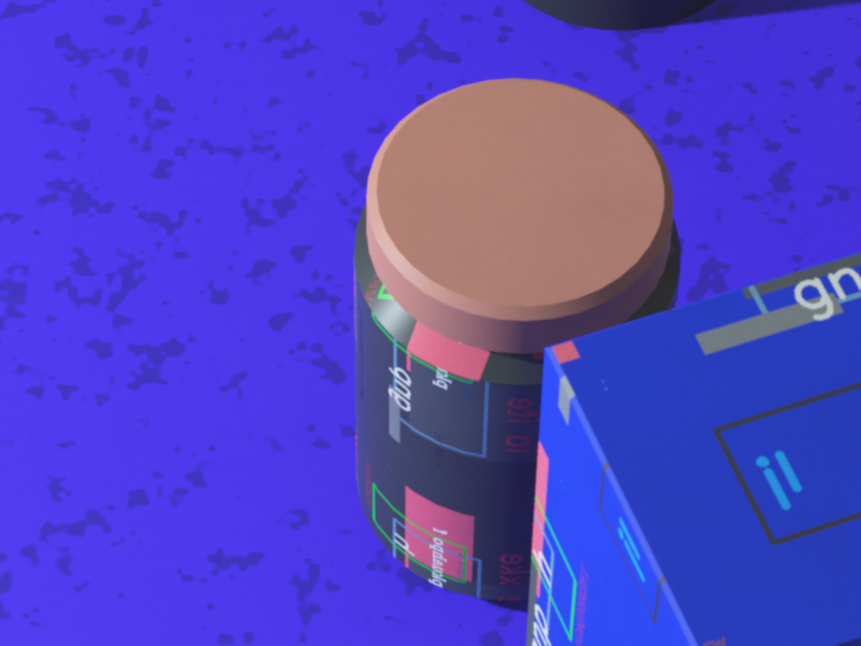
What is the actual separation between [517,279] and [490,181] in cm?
2.5

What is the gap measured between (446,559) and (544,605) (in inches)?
5.50

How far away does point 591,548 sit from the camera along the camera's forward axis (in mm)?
578

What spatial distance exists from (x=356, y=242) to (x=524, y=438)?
5.3 cm

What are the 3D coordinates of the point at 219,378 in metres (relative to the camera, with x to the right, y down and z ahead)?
(-0.048, 0.013, 0.809)

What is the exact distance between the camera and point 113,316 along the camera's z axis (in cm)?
82.0

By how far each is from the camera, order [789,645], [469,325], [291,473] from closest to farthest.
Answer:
[789,645] → [469,325] → [291,473]

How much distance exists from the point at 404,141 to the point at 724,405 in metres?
0.166

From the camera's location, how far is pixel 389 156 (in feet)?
2.331

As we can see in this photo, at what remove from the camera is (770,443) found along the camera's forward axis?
0.558 m

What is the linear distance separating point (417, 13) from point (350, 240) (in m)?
0.072

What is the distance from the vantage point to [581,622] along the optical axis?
0.599 metres

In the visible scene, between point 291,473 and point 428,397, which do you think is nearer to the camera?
point 428,397

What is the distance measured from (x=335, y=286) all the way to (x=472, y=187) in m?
0.125

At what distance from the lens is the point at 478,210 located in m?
0.702

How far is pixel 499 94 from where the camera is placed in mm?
720

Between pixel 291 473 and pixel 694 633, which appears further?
pixel 291 473

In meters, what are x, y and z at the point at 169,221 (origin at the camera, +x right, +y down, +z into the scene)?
(-0.062, -0.024, 0.836)

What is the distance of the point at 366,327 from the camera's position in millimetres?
721

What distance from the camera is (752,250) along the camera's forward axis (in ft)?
2.732

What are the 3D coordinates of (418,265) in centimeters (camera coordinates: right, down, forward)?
(-0.2, -1.1, 69.4)

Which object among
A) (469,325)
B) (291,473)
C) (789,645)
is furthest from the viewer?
(291,473)

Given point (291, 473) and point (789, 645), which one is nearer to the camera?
point (789, 645)
